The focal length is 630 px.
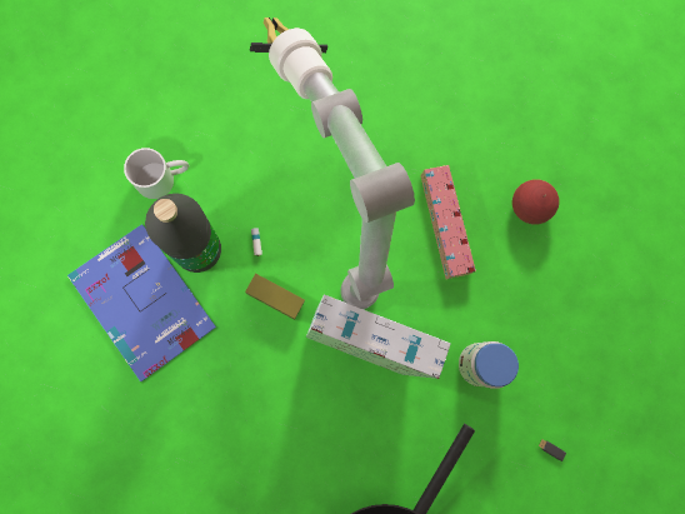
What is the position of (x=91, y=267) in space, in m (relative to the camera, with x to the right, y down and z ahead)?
(-0.455, 0.018, 1.130)

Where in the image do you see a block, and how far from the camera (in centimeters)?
[275, 297], 111.6 centimeters

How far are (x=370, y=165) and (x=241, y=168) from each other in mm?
523

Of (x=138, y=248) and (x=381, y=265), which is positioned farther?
(x=138, y=248)

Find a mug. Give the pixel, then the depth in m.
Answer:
(150, 170), 1.173 m

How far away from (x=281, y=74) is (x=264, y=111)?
0.28m

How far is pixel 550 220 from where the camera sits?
4.016 feet

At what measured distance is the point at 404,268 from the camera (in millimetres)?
1186

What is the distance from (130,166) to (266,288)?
0.33m

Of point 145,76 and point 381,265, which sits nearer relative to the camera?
point 381,265

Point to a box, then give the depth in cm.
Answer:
(378, 339), 86.9 cm

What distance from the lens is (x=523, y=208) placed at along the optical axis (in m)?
1.16

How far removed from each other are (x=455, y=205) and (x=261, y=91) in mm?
435

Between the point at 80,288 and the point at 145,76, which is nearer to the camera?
the point at 80,288

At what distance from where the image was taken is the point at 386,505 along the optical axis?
1071mm

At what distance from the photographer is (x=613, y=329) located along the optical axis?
1199 millimetres

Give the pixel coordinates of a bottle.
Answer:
(183, 231)

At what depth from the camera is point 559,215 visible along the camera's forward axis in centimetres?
122.7

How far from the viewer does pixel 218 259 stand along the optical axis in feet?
3.79

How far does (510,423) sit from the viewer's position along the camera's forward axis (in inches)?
45.46

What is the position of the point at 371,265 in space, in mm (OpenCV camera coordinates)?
(41, 12, 884)
